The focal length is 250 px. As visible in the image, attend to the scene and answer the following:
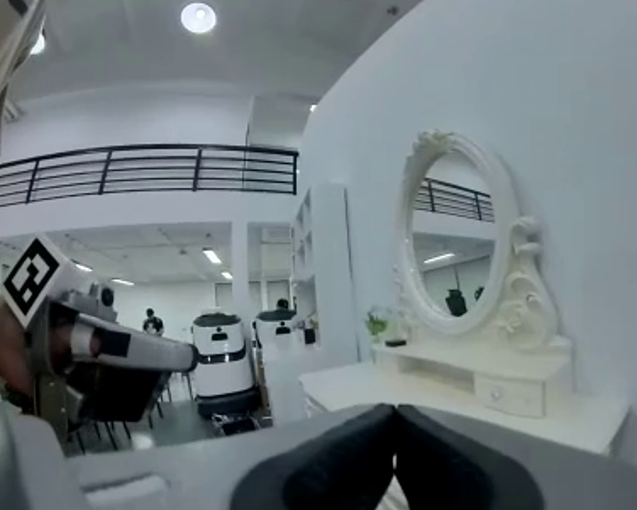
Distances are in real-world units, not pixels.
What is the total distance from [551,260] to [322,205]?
1.67 metres

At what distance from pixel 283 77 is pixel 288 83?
0.529 ft

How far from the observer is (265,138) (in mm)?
4904

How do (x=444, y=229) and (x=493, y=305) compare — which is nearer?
(x=493, y=305)

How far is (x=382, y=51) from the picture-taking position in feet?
4.94

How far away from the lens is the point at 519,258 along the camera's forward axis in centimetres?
52.9

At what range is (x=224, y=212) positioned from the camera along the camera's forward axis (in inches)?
164.52

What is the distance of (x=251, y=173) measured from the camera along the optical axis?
4482 millimetres

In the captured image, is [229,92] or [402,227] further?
[229,92]

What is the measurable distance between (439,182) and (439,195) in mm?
57

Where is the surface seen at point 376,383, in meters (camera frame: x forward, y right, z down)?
(0.841, 0.190, 0.463)

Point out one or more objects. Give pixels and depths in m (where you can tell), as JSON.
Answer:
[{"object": "table", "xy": [531, 422], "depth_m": 0.340}, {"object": "mirror", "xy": [446, 244]}]

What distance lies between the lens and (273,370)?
166.0cm

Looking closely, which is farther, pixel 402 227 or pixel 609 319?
pixel 402 227

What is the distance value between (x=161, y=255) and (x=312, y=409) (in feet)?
18.31

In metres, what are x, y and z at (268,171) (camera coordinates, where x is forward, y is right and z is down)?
(4.474, -0.885, -1.408)

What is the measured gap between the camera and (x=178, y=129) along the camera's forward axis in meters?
4.52

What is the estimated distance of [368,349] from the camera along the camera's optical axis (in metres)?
1.65
